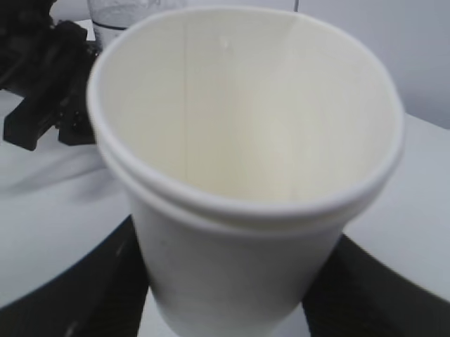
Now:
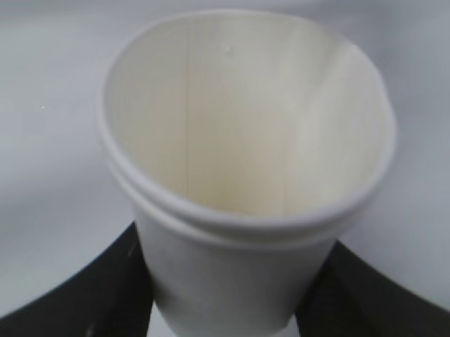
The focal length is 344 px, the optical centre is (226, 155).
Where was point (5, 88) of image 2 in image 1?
out of view
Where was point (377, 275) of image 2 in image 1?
on the gripper
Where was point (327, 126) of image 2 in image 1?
[205, 159]
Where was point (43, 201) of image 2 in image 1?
out of view
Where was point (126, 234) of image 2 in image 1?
on the gripper
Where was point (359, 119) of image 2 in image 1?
[221, 146]
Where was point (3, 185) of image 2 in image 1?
out of view
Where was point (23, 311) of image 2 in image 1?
on the gripper
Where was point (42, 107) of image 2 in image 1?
out of view
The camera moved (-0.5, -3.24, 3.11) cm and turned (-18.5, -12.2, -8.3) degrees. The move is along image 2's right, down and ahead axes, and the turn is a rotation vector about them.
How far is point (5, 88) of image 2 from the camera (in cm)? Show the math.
In image 1: out of view, so can't triangulate
Estimated depth ≈ 28.4 cm
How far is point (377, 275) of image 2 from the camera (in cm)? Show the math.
In image 1: it moves with the camera, so can't triangulate
Estimated depth ≈ 7.6 cm
